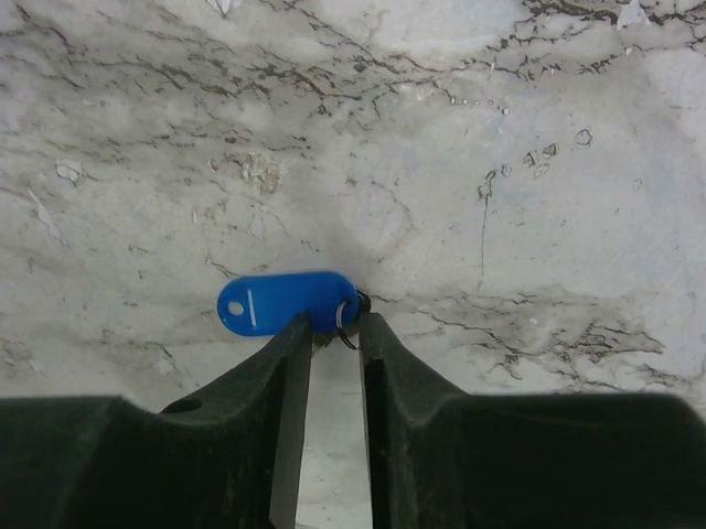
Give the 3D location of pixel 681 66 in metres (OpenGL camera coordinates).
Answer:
(0.106, 0.065, -0.139)

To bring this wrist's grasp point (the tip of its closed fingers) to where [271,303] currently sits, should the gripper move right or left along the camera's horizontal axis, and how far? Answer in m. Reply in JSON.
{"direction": "left", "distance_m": 0.022}

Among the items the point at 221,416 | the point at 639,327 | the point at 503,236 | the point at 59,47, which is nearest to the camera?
the point at 221,416

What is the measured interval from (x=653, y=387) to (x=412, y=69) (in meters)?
0.169

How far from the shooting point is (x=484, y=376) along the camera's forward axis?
0.175 m

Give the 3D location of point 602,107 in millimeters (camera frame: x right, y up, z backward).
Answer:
(81, 52, -141)

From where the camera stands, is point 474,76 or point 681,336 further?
point 681,336

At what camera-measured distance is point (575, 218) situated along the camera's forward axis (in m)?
0.154

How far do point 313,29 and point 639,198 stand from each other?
12.6 centimetres

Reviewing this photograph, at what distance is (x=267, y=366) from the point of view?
95mm

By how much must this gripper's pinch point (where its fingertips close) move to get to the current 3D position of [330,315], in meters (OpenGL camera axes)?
(-0.002, 0.001, -0.004)

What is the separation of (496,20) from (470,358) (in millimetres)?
118

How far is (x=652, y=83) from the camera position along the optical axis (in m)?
0.140

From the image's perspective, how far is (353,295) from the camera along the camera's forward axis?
0.152 m

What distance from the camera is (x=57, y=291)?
14.4 centimetres

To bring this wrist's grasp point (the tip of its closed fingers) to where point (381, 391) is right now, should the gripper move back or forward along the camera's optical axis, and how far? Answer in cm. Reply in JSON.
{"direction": "back", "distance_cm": 6.5}

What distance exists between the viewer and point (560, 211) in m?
0.153

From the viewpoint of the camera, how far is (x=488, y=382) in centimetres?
17.7

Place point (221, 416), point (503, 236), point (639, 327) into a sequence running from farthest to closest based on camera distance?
point (639, 327)
point (503, 236)
point (221, 416)

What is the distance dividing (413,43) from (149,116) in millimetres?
81

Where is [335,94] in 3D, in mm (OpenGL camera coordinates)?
(-6, 52, -131)

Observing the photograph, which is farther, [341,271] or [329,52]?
[341,271]

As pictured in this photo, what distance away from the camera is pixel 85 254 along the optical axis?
0.140 m

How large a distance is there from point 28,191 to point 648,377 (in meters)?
0.243

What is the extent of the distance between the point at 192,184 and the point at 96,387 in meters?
0.086

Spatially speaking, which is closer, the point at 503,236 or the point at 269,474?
the point at 269,474

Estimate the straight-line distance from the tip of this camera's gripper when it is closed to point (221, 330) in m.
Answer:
0.042
